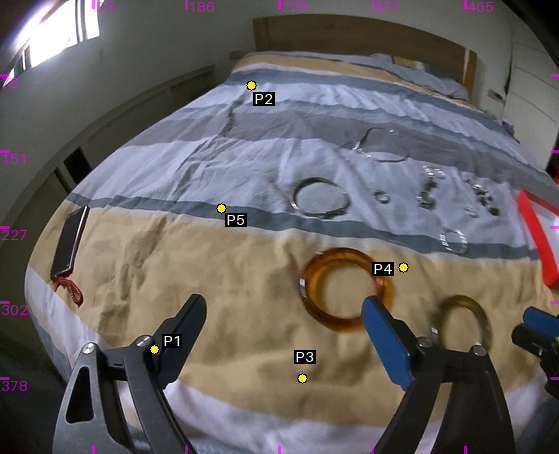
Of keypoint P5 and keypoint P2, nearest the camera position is keypoint P5.
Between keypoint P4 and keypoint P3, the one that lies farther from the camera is keypoint P4.
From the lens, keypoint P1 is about 62 millimetres away.
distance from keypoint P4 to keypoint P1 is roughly 201 millimetres
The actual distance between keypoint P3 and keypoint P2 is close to 956 millimetres.
